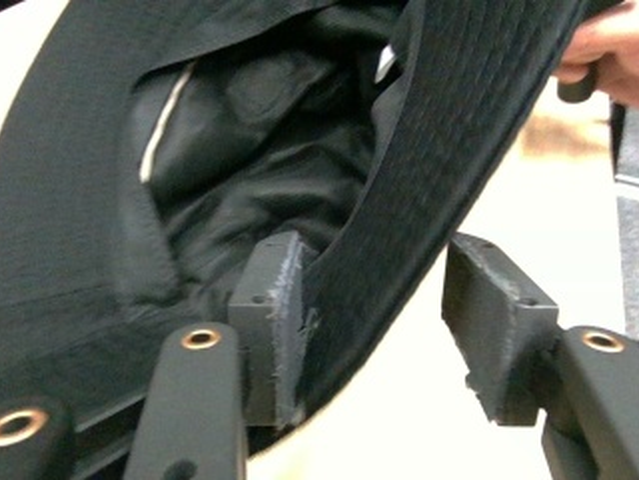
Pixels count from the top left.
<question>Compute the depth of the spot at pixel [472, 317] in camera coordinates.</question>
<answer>9 centimeters</answer>
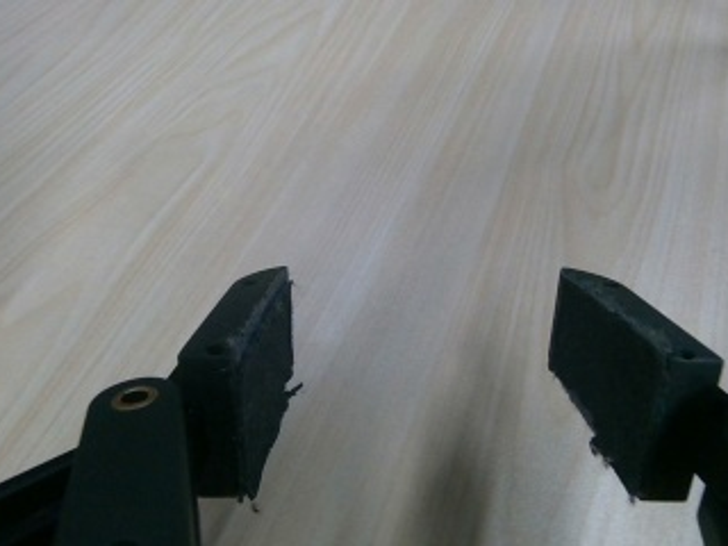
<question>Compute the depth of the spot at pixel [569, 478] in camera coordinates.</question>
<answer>13 centimeters</answer>
